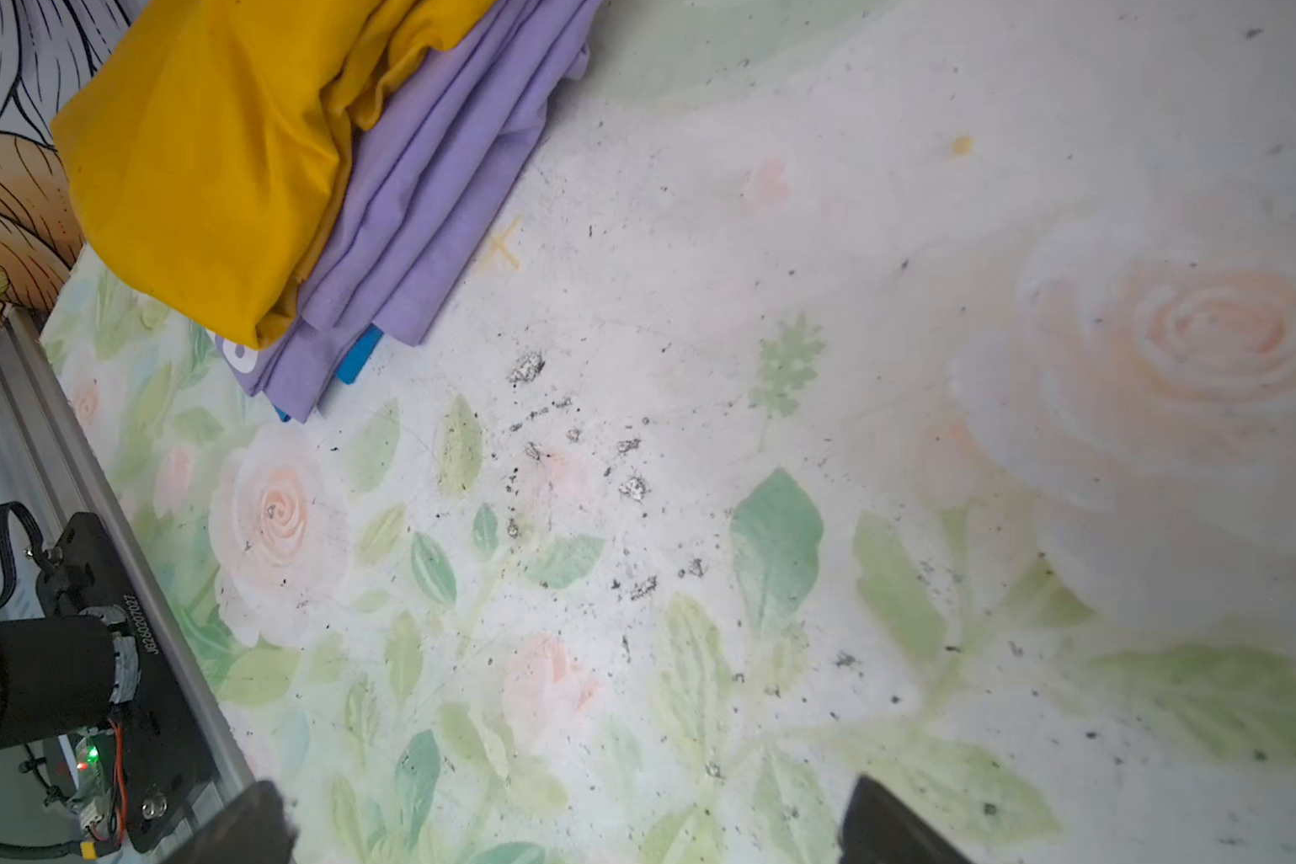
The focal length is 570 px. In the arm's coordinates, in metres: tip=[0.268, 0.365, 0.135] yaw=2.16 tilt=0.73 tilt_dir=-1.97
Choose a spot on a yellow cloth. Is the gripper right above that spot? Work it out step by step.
Yellow cloth: at (205, 137)
Going straight down, the gripper lands at: (709, 677)
Gap right in the image ≈ -0.176 m
Gap up in the image ≈ 0.197 m
Image right, in the arm's axes = (cos(yaw), sin(yaw)) = (cos(2.16), sin(2.16)) = (-0.556, 0.831)
Image up, in the arm's axes = (-sin(yaw), cos(yaw)) = (-0.831, -0.556)
Move = gap right × image right + gap up × image up = -0.176 × (-0.556, 0.831) + 0.197 × (-0.831, -0.556) = (-0.066, -0.256) m
Target = tip + move = (0.268, 0.365) + (-0.066, -0.256) = (0.202, 0.109) m
Length of the move = √((-0.066)² + (-0.256)²) = 0.264 m
Lined up (within 0.02 m)? 0.264 ≥ 0.02, so no
